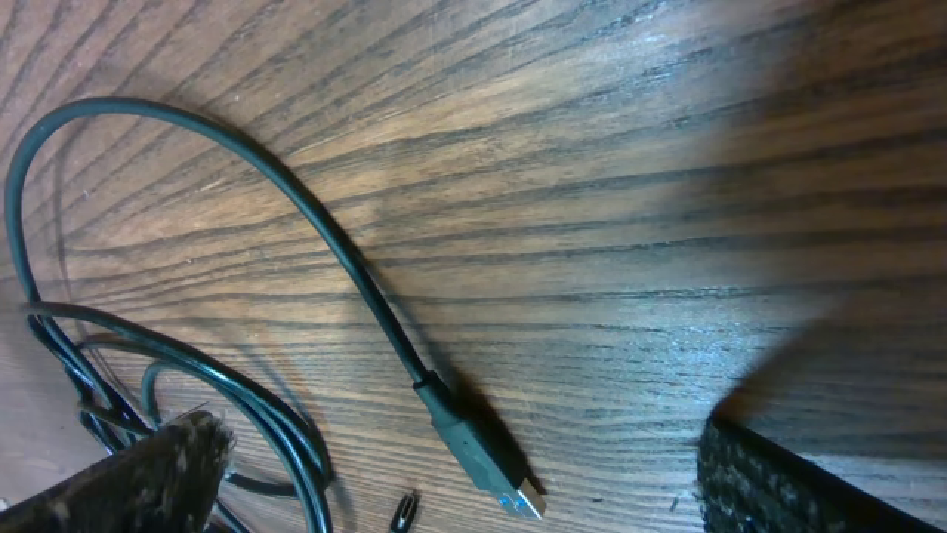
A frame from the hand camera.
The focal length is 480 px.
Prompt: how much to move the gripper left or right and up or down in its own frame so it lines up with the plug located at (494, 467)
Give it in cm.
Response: 0.6 cm to the right, then 2.3 cm down

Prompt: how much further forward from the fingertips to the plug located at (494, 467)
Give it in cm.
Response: 1.5 cm

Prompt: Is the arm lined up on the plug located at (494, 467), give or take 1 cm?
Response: No

